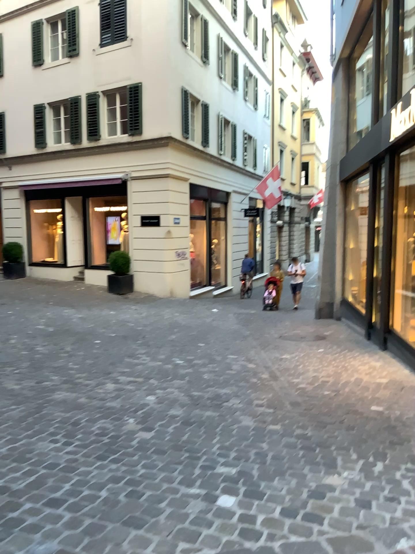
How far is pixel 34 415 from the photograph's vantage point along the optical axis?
10.7 ft

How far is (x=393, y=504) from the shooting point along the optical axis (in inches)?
84.0

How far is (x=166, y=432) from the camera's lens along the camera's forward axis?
2973 millimetres

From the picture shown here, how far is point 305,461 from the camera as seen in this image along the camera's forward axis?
8.50ft

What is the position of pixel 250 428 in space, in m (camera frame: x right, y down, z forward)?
(0.30, 1.06, 3.10)

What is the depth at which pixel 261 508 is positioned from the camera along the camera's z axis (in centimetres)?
208

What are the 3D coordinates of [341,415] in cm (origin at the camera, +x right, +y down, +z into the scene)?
(101, 108, 344)

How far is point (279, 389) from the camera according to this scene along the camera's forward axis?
4.18m

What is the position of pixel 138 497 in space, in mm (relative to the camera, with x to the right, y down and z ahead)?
(-320, 1060, 2156)

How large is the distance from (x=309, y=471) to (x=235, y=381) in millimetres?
2042

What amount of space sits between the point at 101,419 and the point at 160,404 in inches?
21.2

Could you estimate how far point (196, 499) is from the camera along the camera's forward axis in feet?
7.04

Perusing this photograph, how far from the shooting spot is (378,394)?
13.4 feet

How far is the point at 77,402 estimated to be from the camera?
359cm
